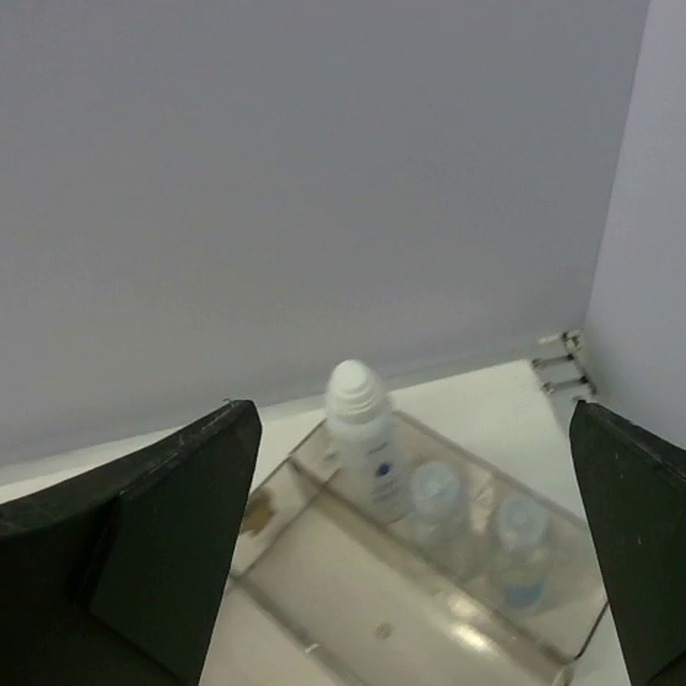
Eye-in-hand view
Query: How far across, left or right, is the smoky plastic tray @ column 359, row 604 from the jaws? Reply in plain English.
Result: Just about 3.6cm to the left.
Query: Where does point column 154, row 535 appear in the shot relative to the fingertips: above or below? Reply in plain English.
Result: Point column 154, row 535 appears below the fingertips in the shot.
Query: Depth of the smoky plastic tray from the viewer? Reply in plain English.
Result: It's roughly 39.8cm from the lens.
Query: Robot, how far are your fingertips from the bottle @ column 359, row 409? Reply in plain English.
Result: The fingertips are 19.4cm from the bottle @ column 359, row 409.
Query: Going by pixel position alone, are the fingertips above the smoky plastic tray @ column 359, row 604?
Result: Yes.
